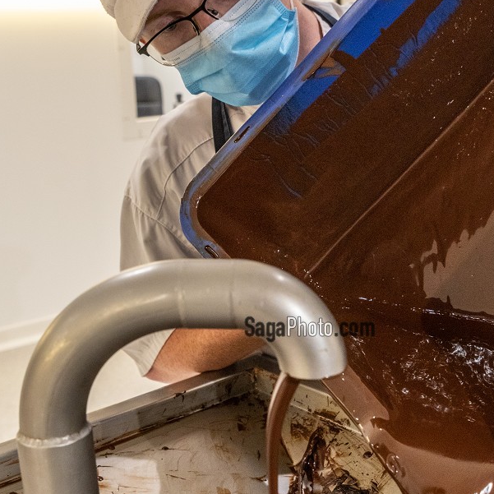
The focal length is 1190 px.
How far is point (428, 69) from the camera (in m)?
1.11
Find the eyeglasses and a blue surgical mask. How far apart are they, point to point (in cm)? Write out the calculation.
Eyeglasses: at (207, 6), depth ≈ 124.6 cm
Blue surgical mask: at (244, 48), depth ≈ 127.8 cm
Offset in the image plane ≈ 5.2 cm
Depth offset = 127.8 - 124.6 = 3.2 cm
Total distance = sqrt(offset in the image plane^2 + depth offset^2) = sqrt(5.2^2 + 3.2^2) = 6.1 cm
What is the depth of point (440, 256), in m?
1.11
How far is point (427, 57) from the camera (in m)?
1.11
